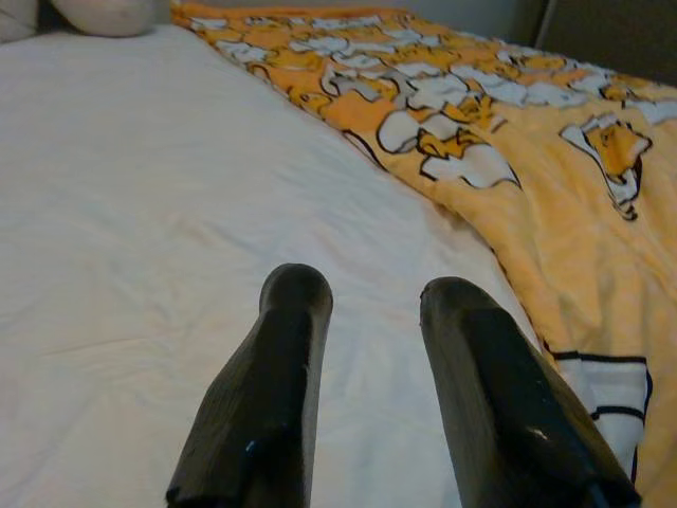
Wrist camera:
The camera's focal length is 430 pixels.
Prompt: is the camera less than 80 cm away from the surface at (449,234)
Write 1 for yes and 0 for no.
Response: 1

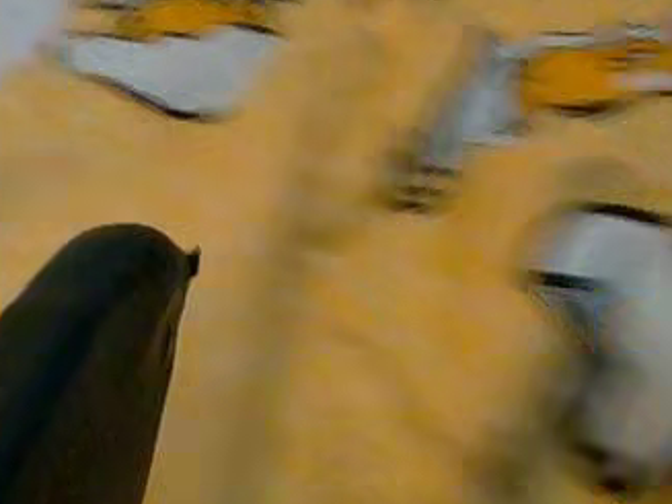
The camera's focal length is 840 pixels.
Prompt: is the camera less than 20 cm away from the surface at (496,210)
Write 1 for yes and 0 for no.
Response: 0

